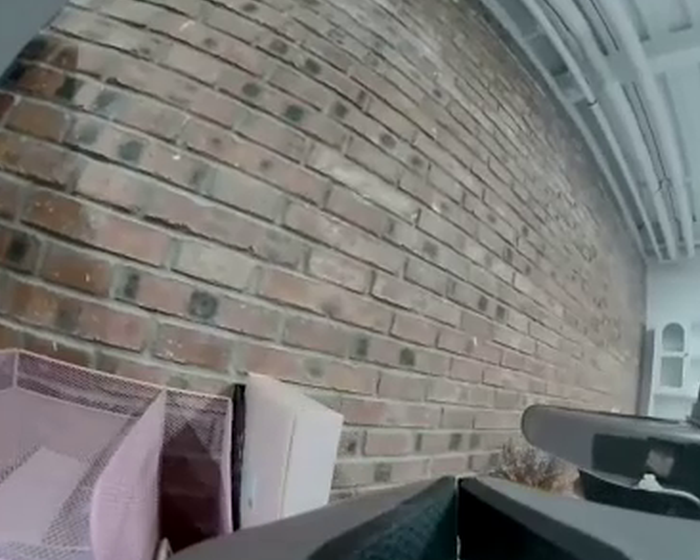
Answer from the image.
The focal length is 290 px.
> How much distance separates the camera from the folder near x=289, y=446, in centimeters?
19.6
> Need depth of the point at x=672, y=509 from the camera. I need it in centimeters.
4.8
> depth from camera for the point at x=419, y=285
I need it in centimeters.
58.0
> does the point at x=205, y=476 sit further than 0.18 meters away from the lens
yes
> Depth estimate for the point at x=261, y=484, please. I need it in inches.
9.0
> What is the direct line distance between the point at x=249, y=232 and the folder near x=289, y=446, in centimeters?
33.9
